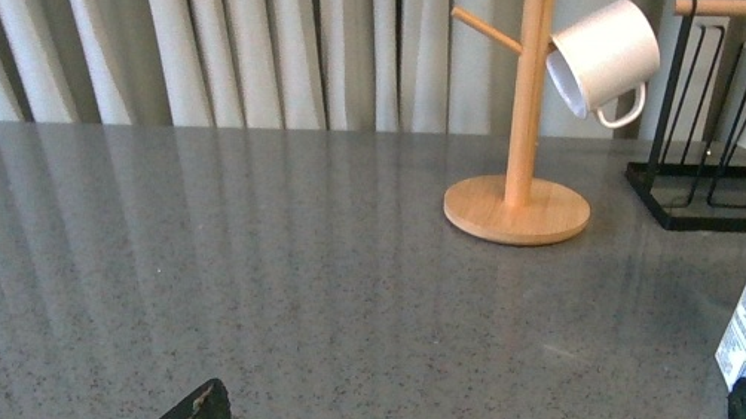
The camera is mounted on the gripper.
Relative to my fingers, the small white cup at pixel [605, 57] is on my right.
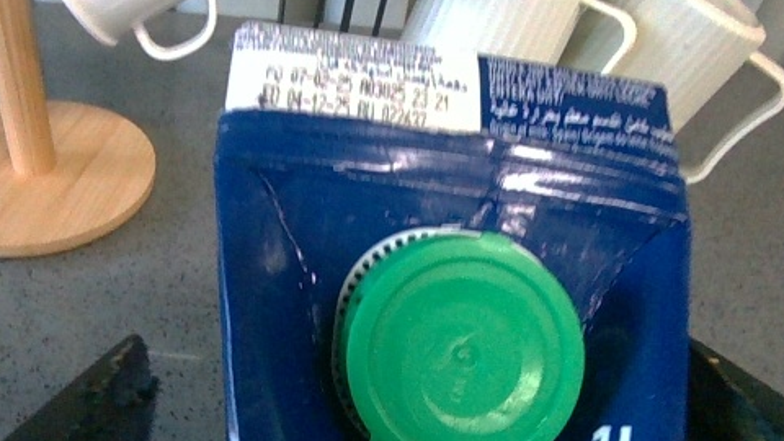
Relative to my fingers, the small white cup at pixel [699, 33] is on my right.
